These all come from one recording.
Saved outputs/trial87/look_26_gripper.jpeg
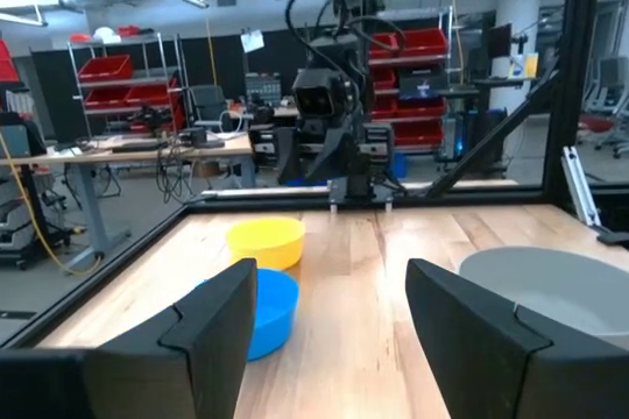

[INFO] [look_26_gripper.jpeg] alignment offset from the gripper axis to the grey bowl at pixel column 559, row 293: right 26.8 cm, then down 16.2 cm
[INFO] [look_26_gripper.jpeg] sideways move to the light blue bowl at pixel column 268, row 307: left 4.7 cm
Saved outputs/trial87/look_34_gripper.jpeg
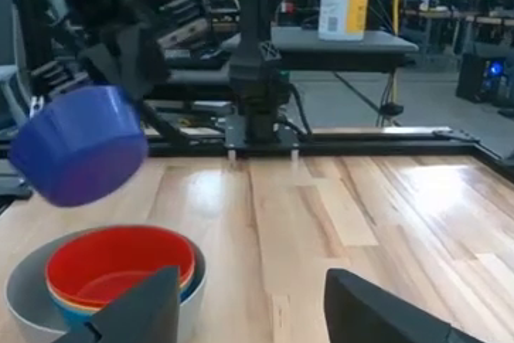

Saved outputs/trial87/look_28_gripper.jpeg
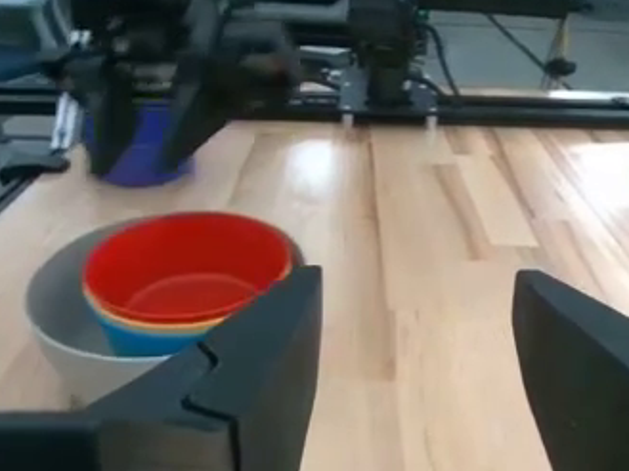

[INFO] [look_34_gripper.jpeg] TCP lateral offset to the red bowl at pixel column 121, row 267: left 9.9 cm
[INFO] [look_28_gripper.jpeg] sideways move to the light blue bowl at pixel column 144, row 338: left 12.5 cm
